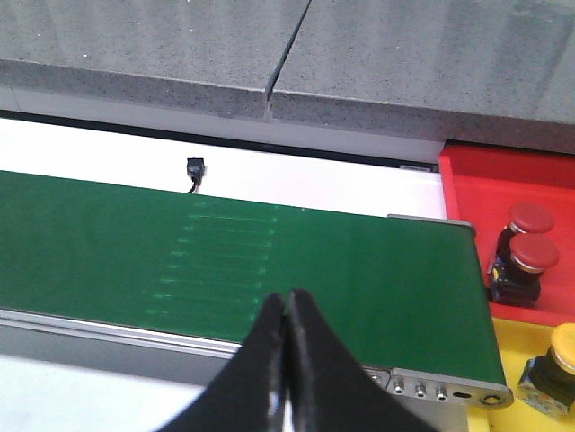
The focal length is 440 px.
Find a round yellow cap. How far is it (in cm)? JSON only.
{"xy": [563, 333], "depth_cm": 31.3}
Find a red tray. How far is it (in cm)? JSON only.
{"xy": [486, 180], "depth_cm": 55.4}
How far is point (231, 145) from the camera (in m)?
0.607
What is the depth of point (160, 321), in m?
0.322
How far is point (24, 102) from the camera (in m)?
0.621
